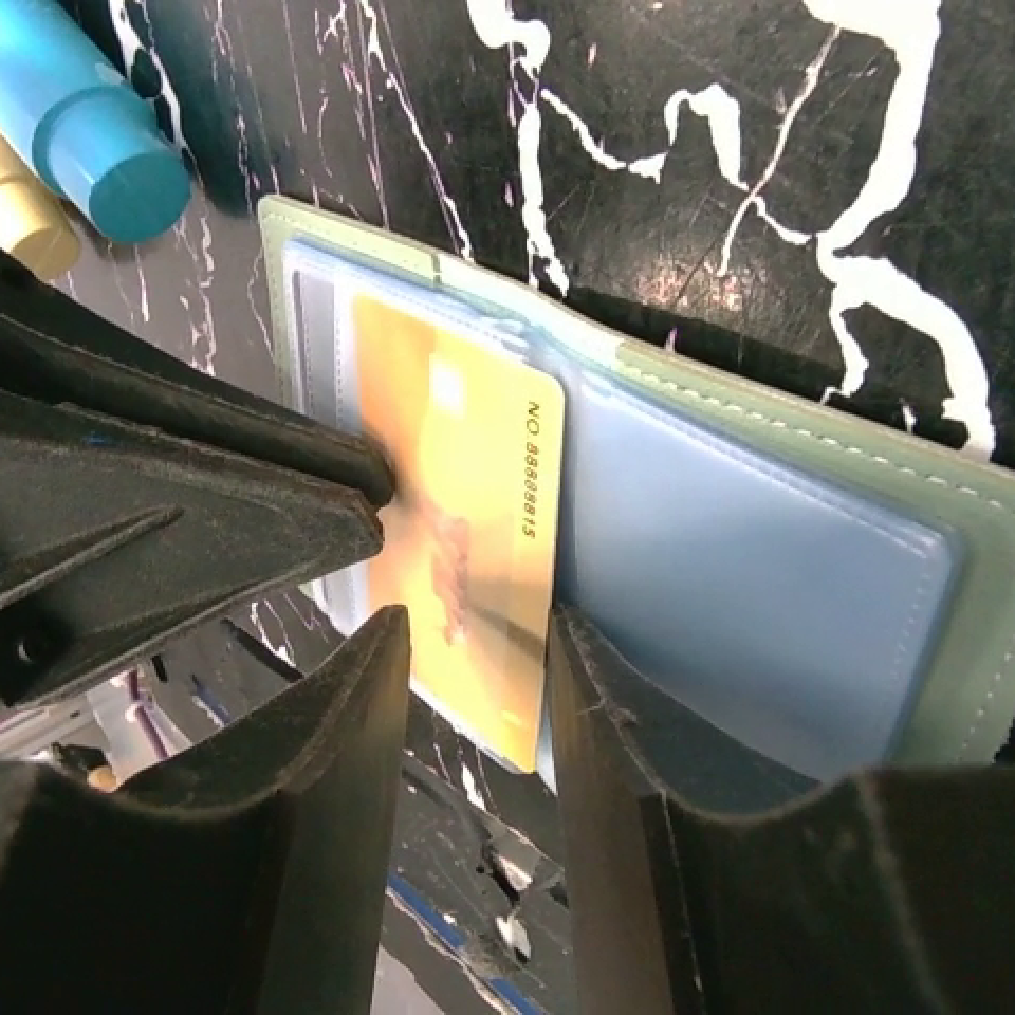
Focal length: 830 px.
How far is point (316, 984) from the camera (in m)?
0.07
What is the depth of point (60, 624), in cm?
16.4
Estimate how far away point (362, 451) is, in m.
0.16
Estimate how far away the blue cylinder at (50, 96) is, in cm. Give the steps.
Physical span ≈ 3.0 cm
Endpoints: (6, 137), (100, 51)
Apparent span = √((100 − 6)² + (137 − 51)²) = 127 px
Distance from the camera = focal length × physical span ÷ apparent span = 830 × 3.0 ÷ 127 = 19.6 cm
